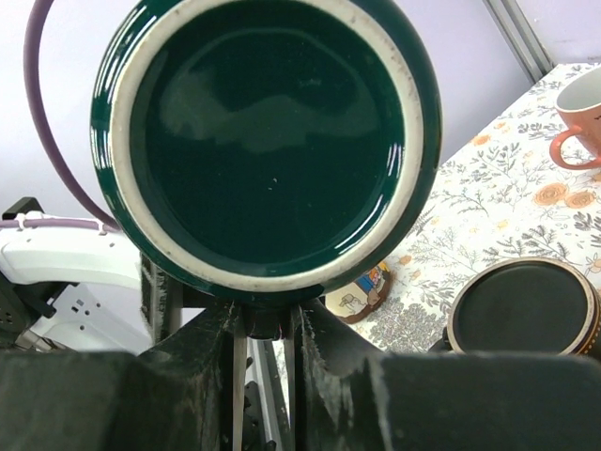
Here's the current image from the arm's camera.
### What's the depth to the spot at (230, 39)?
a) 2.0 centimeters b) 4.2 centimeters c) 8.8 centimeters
c

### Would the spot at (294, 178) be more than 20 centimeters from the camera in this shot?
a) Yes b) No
b

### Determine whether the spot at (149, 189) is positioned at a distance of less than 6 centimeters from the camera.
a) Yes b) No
b

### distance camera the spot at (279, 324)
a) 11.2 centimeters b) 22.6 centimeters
a

